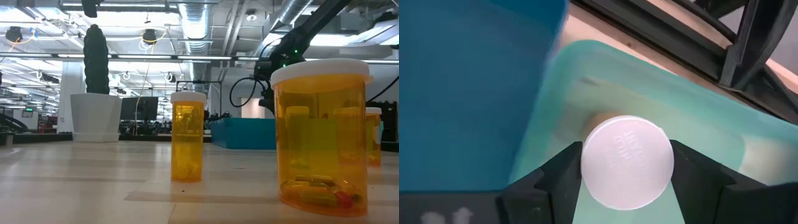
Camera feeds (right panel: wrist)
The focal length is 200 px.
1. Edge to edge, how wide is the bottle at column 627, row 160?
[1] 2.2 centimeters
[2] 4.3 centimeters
[2]
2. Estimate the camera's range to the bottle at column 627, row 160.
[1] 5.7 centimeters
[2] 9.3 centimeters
[2]
